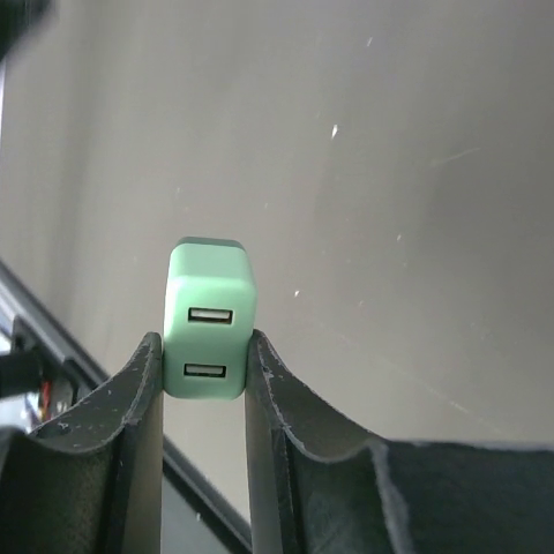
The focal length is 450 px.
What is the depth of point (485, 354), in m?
0.227
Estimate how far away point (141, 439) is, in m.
0.076
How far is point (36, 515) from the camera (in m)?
0.042
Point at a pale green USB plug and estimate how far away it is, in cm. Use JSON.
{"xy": [212, 291], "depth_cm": 12.6}
